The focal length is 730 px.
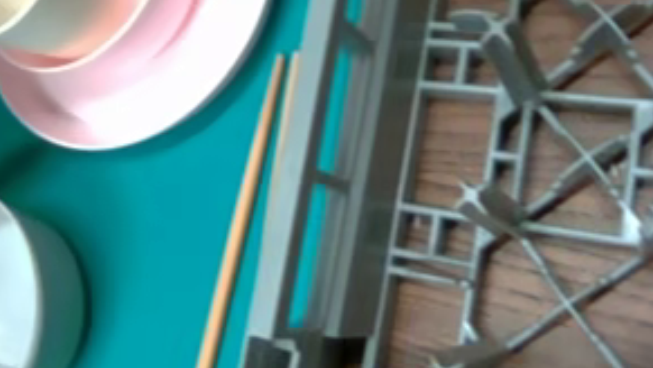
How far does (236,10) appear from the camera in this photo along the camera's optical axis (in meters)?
0.34

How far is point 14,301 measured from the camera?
0.39 m

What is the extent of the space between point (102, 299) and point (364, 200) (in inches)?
6.76

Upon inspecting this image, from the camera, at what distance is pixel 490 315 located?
29.3 centimetres

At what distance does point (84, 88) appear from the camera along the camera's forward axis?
36.5 centimetres

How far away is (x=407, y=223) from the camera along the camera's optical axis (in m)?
0.31

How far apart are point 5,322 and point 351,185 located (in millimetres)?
230

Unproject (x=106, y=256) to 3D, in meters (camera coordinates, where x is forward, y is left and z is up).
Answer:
(0.374, 0.114, -0.037)

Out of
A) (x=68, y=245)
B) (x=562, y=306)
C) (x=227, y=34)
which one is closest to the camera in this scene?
(x=562, y=306)

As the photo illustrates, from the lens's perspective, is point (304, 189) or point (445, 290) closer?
point (304, 189)

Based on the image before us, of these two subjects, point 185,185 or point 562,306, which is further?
point 185,185

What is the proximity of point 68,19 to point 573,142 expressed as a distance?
0.22 m

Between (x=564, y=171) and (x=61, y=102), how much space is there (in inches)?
10.03

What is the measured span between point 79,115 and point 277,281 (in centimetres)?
19.9

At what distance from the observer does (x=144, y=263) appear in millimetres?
364

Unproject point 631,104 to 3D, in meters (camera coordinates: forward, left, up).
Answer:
(0.275, -0.114, 0.030)

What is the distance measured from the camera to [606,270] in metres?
0.28

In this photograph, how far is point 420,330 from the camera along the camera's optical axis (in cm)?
30.3

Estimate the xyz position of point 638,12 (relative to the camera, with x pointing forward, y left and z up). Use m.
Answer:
(0.280, -0.119, 0.066)

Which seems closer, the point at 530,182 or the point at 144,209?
the point at 530,182

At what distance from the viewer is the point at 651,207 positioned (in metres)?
0.27

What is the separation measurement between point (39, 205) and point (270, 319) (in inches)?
8.81

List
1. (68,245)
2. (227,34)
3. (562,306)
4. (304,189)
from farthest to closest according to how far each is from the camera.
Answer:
(68,245) → (227,34) → (562,306) → (304,189)
